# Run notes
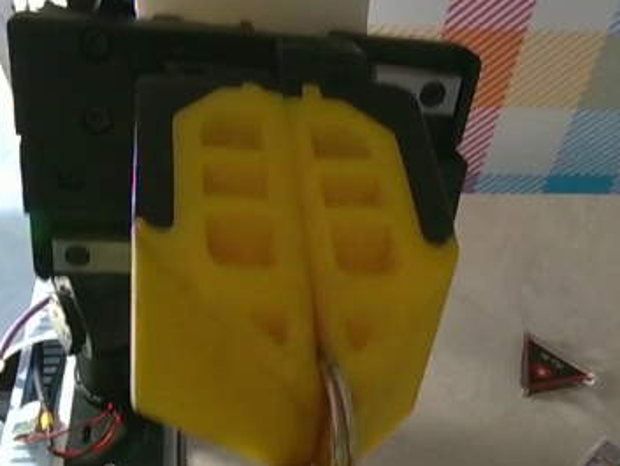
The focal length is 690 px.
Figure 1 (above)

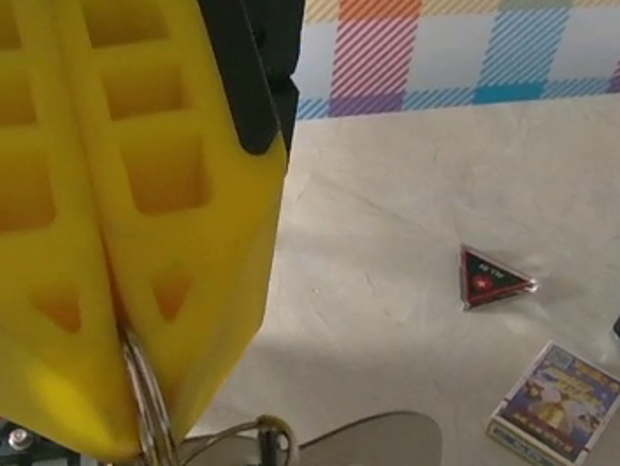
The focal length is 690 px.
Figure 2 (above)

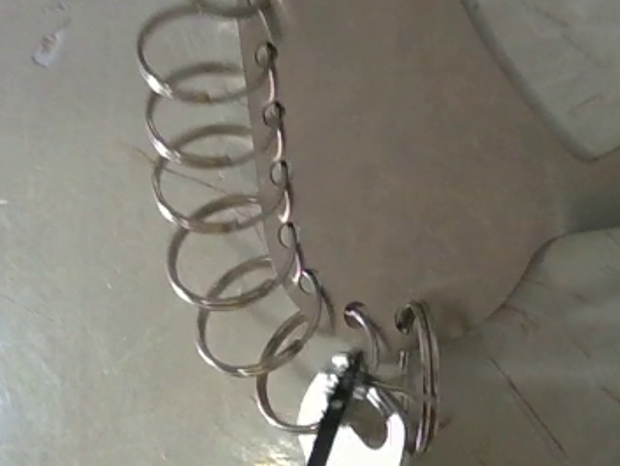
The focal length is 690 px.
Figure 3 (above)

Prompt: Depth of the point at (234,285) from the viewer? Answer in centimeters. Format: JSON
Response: {"value_cm": 12.4}

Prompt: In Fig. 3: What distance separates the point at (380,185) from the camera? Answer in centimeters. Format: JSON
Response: {"value_cm": 11.4}

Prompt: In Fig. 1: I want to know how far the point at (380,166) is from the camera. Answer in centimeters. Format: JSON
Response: {"value_cm": 11.8}

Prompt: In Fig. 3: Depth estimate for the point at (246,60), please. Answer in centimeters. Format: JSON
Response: {"value_cm": 12.4}

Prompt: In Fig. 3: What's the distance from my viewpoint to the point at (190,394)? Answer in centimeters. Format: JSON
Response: {"value_cm": 12.8}

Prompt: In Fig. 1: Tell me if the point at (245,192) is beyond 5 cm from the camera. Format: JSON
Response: {"value": true}

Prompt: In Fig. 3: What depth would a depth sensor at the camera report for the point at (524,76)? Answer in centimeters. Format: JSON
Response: {"value_cm": 10.5}

